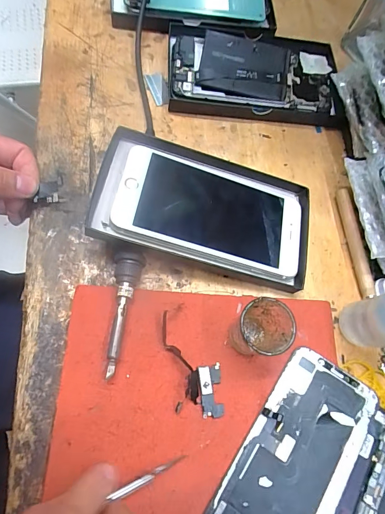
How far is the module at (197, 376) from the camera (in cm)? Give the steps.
Edge pixels: (165, 310), (213, 418)
True span parallel to the image plane ≈ 8.4 cm
Span in the image = √((213 - 165)² + (418 - 310)²) = 118 px
Focal length ≈ 340 px
Distance = focal length × true span / span in the image = 340 × 8.4 / 118 = 24.2 cm
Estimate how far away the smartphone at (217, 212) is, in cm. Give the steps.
Edge pixels: (118, 182), (300, 241)
True span parallel to the image plane ≈ 15.4 cm
Span in the image = √((300 - 118)² + (241 - 182)²) = 191 px
Distance = focal length × true span / span in the image = 340 × 15.4 / 191 = 27.4 cm
